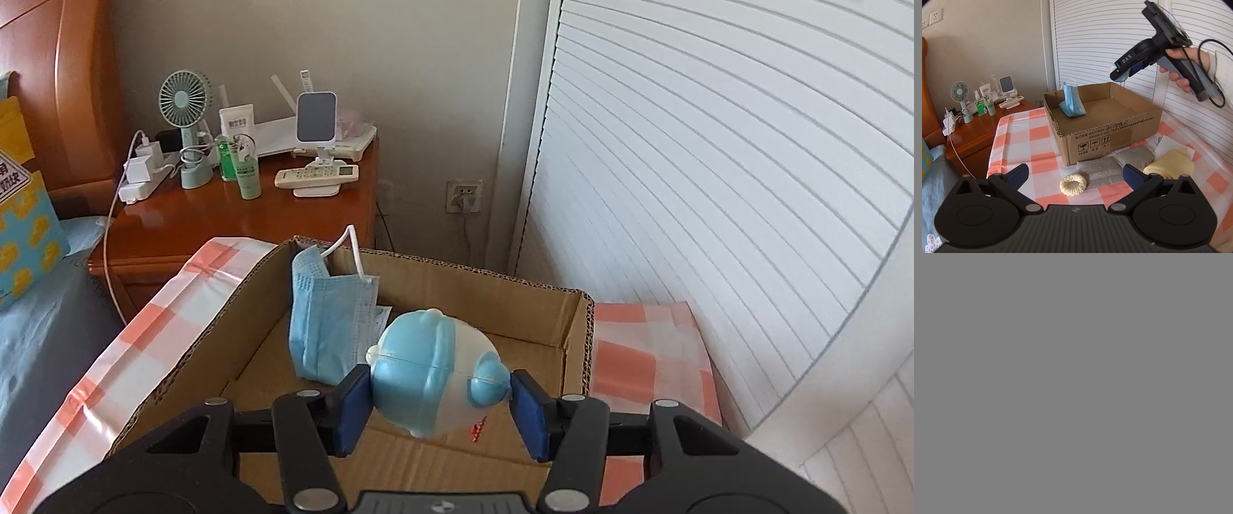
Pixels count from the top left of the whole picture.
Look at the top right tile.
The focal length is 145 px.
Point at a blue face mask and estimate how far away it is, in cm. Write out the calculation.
Position in the image: (1071, 100)
Endpoints: (1064, 81), (1075, 116)
Apparent size = √((1075 − 1064)² + (116 − 81)²) = 37 px
True size ≈ 10.1 cm
Depth = focal length × true size ÷ apparent size = 145 × 10.1 ÷ 37 = 39.6 cm
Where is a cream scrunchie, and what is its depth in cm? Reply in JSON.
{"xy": [1073, 185], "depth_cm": 24.0}
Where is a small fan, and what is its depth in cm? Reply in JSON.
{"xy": [960, 92], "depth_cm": 51.7}
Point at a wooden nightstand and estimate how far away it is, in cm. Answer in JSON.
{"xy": [978, 128], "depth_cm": 52.9}
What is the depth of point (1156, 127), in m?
0.323
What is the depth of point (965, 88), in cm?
53.5
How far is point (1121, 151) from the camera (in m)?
0.308
